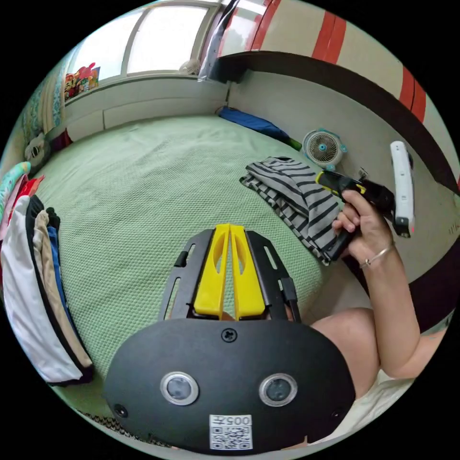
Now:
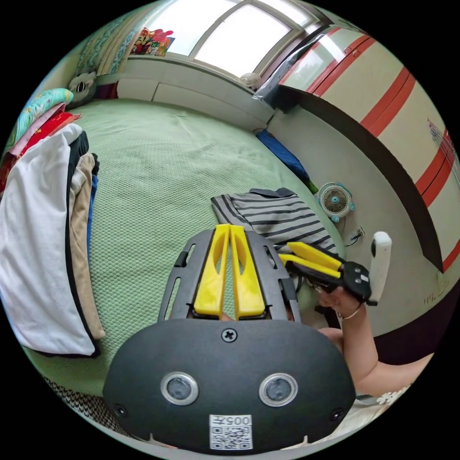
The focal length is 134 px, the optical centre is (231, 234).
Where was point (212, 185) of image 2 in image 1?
[164, 182]
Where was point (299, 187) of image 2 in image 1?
[279, 148]
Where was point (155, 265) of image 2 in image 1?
[113, 290]
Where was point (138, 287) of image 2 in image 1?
[104, 315]
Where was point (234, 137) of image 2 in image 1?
[191, 125]
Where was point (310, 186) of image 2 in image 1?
[292, 144]
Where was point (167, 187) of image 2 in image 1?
[115, 205]
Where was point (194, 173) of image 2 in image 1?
[142, 178]
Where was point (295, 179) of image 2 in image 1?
[272, 141]
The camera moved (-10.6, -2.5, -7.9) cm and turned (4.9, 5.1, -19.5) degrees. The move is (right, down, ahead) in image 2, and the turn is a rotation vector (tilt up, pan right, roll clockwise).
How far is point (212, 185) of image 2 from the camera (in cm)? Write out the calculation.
Match in image 1: (164, 182)
Lens distortion: too large to triangulate
Estimated depth ≈ 41.4 cm
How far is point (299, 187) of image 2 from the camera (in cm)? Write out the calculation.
Match in image 1: (279, 148)
Lens distortion: too large to triangulate
Estimated depth ≈ 87.9 cm
